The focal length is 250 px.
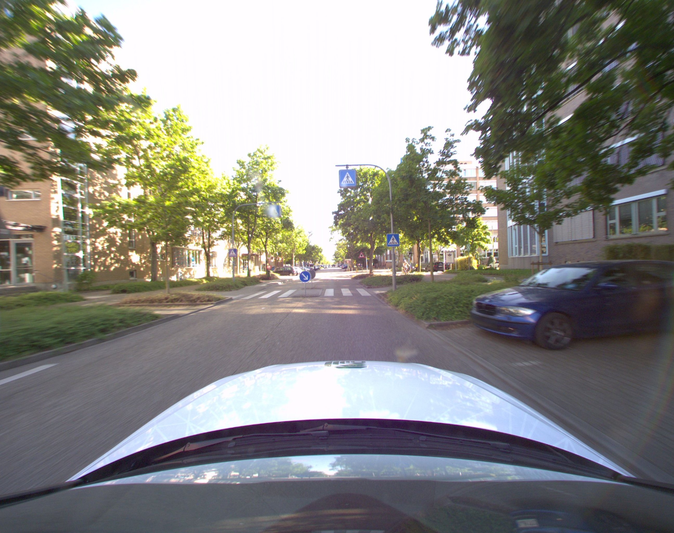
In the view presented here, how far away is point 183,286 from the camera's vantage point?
20.5 metres

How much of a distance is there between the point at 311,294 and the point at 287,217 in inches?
676

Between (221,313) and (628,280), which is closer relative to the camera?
(628,280)

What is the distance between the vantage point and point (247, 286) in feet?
66.2

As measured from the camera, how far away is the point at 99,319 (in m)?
6.29

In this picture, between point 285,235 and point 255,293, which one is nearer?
point 255,293

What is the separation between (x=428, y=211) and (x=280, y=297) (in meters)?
8.29

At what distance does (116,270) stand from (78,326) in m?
18.6

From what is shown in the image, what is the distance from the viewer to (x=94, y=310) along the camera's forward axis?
7333 millimetres

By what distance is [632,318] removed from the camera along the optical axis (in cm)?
435

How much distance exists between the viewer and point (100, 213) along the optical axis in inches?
634

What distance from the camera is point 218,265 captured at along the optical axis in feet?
128

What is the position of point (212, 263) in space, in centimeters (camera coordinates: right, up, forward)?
(-1909, 18, 3734)

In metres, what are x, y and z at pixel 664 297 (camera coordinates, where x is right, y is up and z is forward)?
(5.69, -0.57, 4.44)

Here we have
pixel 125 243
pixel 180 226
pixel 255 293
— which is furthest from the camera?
pixel 125 243

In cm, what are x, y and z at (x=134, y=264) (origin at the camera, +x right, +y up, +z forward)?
(-1798, 1, 2184)

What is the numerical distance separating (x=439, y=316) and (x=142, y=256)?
2626cm

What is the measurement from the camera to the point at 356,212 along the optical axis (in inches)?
999

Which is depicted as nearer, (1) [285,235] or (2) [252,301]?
(2) [252,301]

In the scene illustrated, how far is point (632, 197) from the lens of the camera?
49.5 feet

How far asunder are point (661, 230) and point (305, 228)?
137ft

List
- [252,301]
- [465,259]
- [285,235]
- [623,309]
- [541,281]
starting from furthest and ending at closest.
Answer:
[285,235] → [465,259] → [252,301] → [541,281] → [623,309]

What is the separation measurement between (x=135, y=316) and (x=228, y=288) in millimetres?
10314
